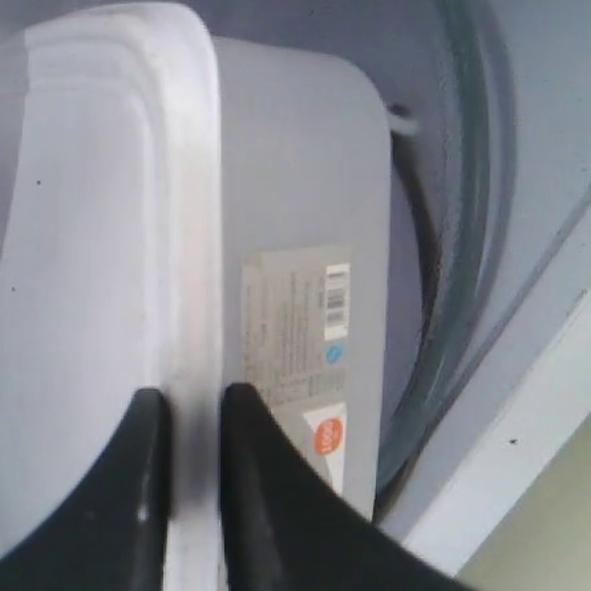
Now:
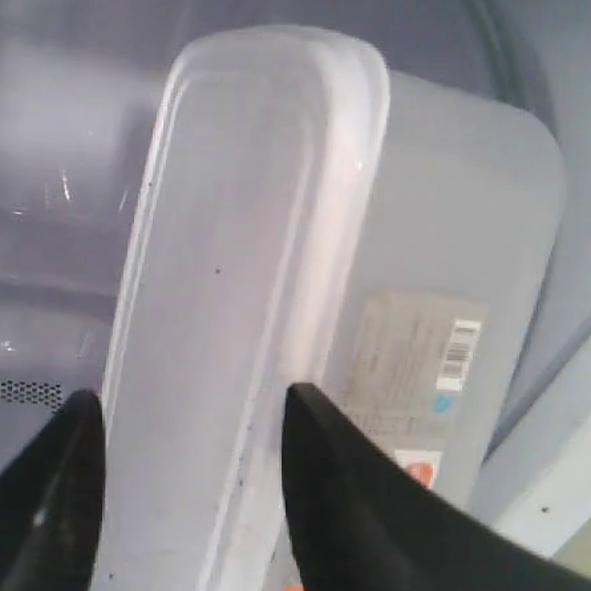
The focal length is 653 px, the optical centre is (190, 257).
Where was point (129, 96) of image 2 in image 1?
hidden
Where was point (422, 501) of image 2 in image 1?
on the gripper
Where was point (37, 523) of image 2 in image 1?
on the gripper
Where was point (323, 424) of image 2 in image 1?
on the gripper
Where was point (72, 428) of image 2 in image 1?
on the gripper
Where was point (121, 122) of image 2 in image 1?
hidden
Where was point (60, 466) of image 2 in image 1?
on the gripper
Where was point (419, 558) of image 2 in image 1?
on the gripper
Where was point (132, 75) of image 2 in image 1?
hidden
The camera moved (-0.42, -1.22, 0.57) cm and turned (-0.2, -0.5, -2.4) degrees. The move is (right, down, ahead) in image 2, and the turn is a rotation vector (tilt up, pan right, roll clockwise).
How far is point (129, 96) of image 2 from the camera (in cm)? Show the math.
Same point in image 1: hidden, so can't triangulate
Estimated depth ≈ 37.4 cm
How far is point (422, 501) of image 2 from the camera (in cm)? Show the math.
Same point in image 1: it moves with the camera, so can't triangulate
Estimated depth ≈ 7.9 cm
